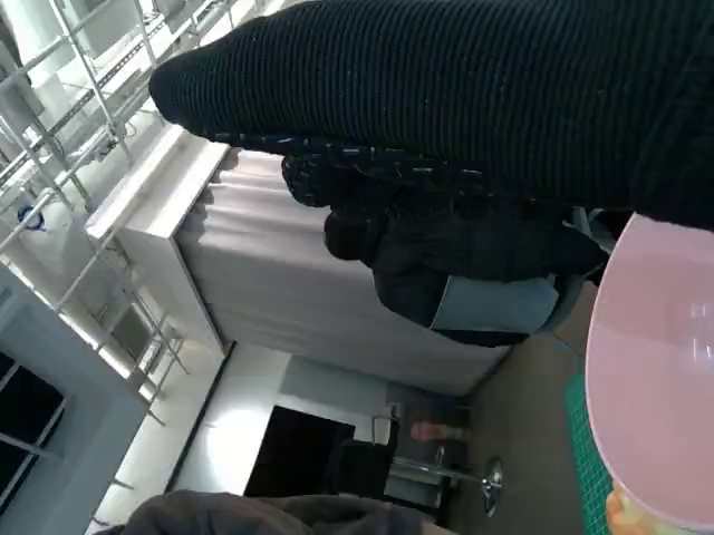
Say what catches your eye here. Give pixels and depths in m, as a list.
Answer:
- glove (469, 100): 0.061 m

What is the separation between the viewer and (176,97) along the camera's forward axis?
0.079 metres

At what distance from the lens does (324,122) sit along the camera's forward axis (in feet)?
0.229

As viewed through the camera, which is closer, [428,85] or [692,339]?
[428,85]

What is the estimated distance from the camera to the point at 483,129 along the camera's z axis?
0.062 metres

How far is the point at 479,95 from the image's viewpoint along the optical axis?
0.199ft

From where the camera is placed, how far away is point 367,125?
6.8 cm

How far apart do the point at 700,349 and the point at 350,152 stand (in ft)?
0.987

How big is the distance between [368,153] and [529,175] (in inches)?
0.95

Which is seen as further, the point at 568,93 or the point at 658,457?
the point at 658,457

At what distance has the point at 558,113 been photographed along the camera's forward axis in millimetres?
57

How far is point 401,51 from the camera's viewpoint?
0.208 ft

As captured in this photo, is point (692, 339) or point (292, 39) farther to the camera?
point (692, 339)

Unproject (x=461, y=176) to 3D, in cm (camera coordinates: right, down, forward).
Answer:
(1.6, -1.3, 6.8)

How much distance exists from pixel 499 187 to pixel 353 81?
2.7cm

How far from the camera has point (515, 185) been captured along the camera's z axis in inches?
2.52

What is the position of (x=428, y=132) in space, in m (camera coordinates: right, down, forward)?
(0.011, -0.019, 0.065)
